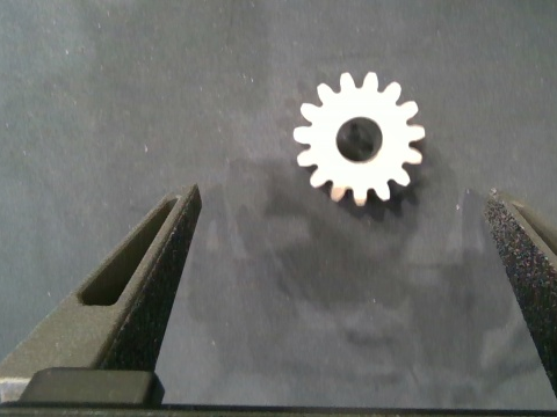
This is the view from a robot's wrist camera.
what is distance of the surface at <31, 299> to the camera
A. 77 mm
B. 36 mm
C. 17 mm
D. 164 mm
D. 164 mm
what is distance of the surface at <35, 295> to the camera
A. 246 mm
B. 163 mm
B. 163 mm
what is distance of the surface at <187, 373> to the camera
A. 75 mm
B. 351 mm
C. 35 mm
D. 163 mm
D. 163 mm
